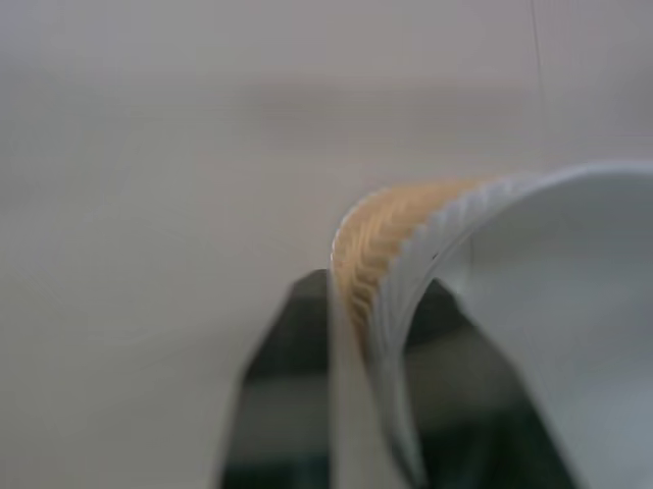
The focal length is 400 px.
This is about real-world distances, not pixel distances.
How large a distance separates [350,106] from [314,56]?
2.1 cm

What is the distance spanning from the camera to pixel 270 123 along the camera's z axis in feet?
0.447

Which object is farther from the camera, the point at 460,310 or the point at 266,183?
the point at 266,183

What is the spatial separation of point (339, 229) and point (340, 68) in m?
0.057

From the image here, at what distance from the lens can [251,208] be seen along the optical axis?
0.450ft

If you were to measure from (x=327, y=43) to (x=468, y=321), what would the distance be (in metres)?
0.111

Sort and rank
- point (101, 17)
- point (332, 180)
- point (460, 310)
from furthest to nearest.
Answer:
point (332, 180)
point (101, 17)
point (460, 310)

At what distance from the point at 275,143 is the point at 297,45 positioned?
0.111 ft

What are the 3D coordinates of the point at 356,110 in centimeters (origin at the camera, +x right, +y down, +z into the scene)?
(1.3, -4.9, 14.6)

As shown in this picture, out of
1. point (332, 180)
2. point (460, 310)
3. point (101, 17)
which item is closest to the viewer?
point (460, 310)

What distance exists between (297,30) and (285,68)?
0.54 inches

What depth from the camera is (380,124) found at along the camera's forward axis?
0.150 meters

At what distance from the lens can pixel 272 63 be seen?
134 mm

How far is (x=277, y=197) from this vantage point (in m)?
0.140

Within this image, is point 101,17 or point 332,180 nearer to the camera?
point 101,17

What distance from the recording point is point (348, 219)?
146mm

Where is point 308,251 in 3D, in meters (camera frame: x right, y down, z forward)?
(-0.005, 0.002, 0.144)

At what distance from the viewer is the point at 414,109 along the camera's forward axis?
0.154 m

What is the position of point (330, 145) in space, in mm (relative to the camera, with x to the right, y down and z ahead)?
(3, -36, 144)

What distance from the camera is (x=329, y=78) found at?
0.464ft

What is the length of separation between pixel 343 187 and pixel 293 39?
0.053 meters

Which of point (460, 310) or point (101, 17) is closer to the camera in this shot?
point (460, 310)

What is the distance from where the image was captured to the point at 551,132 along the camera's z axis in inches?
7.03
